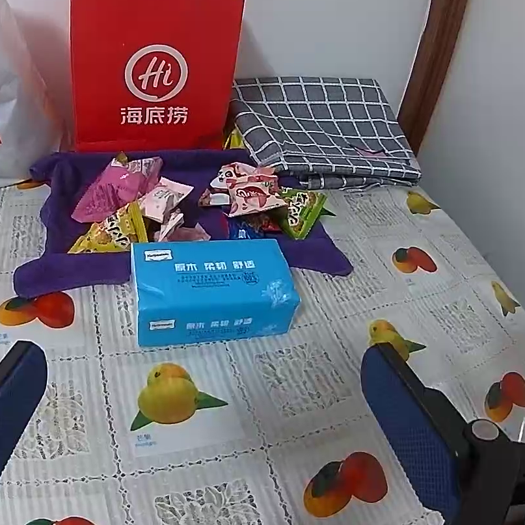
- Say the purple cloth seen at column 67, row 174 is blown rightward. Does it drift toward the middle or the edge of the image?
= the middle
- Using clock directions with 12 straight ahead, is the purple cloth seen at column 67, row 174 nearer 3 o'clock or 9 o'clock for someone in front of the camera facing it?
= 3 o'clock
